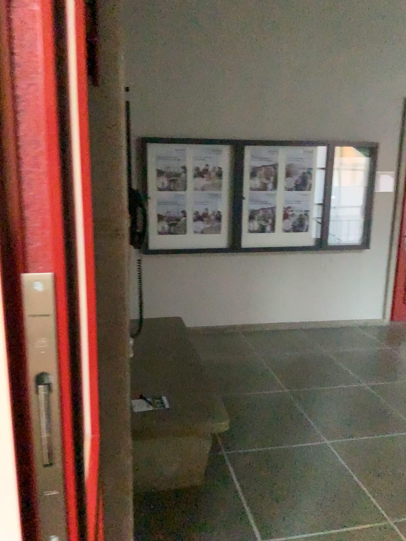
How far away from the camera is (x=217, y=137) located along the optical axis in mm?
4426

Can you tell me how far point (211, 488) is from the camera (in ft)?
7.97

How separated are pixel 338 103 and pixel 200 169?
1.57 metres

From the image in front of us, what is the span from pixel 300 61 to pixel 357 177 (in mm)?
1318

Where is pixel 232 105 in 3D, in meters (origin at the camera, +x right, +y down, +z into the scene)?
(0.30, -1.55, 4.39)

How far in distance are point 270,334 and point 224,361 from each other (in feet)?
3.00

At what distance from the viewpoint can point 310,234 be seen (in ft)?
15.8

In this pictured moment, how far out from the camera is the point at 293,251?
4.81m

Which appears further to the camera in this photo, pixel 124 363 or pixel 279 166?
pixel 279 166

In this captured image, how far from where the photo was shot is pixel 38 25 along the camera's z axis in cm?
42

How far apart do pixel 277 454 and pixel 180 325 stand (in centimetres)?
137

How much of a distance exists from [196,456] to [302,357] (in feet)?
6.53

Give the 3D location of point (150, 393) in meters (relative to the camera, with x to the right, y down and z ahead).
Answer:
(-0.29, 0.72, 2.52)

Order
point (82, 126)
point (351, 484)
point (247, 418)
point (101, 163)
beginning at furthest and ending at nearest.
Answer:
point (247, 418), point (351, 484), point (101, 163), point (82, 126)

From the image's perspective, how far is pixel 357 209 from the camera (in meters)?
4.84

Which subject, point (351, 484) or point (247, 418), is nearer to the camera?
point (351, 484)

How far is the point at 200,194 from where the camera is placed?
450 centimetres

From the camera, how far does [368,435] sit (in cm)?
294

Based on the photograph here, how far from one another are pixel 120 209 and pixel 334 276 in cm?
423

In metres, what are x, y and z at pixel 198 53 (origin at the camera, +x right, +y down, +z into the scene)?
(-0.03, -1.99, 4.23)

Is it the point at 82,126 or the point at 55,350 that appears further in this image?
the point at 82,126

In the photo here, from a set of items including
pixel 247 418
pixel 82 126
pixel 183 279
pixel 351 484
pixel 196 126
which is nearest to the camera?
pixel 82 126

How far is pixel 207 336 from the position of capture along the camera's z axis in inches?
184
